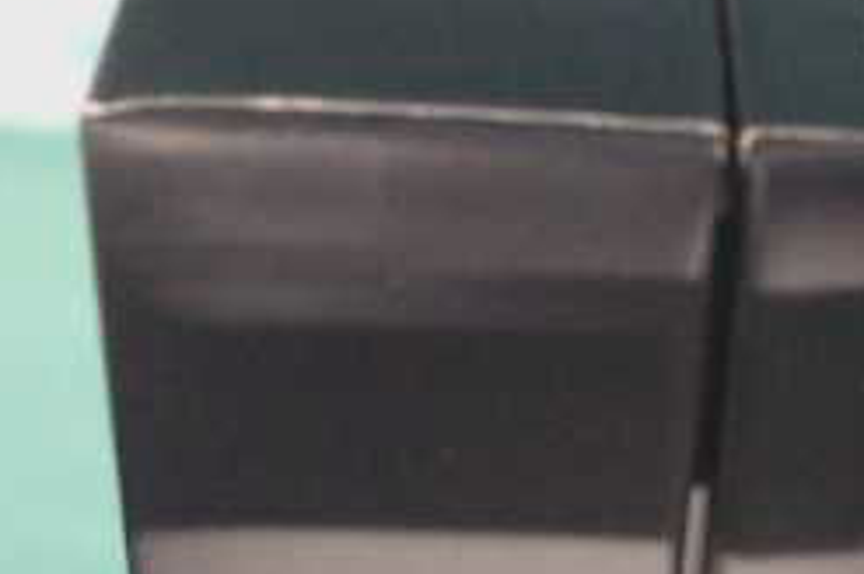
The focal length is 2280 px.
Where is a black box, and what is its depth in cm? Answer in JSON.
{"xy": [411, 110], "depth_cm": 9.5}
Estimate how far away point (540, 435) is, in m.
0.105
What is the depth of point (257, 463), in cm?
10.6
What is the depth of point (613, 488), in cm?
10.8
